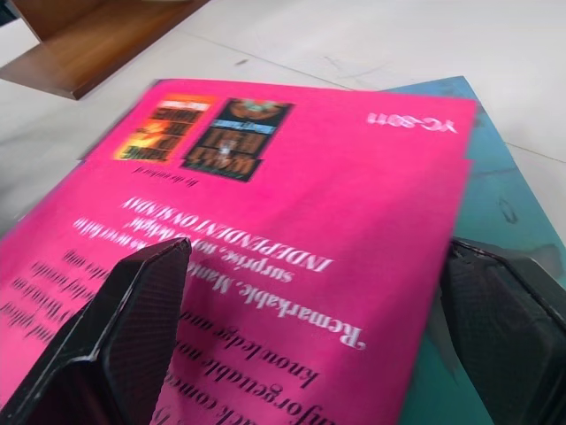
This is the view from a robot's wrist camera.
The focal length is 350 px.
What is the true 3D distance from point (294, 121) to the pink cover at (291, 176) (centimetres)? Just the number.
2.7
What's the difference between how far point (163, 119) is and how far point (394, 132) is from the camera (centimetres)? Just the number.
3.5
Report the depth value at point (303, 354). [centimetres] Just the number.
8.4
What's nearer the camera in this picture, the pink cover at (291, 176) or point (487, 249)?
point (487, 249)
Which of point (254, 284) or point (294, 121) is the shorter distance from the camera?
point (254, 284)
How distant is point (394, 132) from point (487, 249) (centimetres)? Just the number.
5.4
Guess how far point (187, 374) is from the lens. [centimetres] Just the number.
8.9
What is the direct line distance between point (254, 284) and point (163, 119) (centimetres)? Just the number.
9.3
